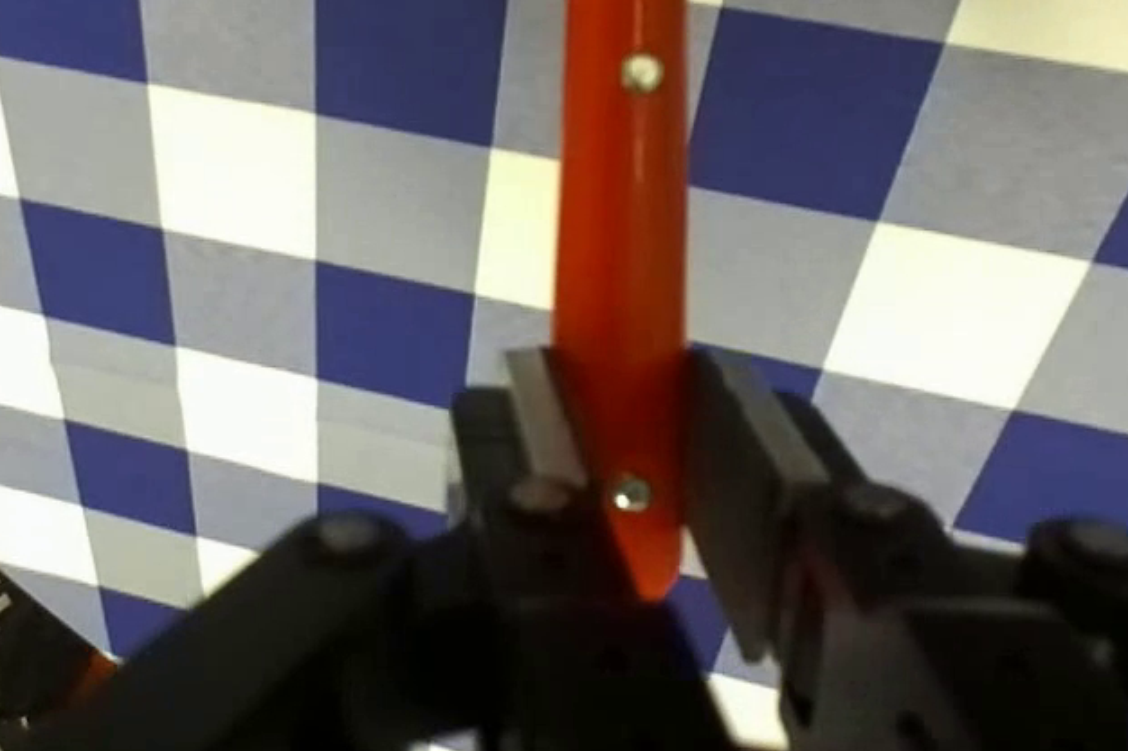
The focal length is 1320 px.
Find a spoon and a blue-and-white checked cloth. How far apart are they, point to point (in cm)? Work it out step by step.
Spoon: pixel (622, 182), depth ≈ 16.0 cm
Blue-and-white checked cloth: pixel (231, 60), depth ≈ 29.6 cm
Offset across the image ≈ 7.3 cm
Depth offset = 29.6 - 16.0 = 13.6 cm
Straight-line distance = √(offset across the image² + depth offset²) = √(7.3² + 13.6²) = 15.4 cm
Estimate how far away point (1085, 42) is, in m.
0.235
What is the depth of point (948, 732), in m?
0.093
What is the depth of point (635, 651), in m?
0.099
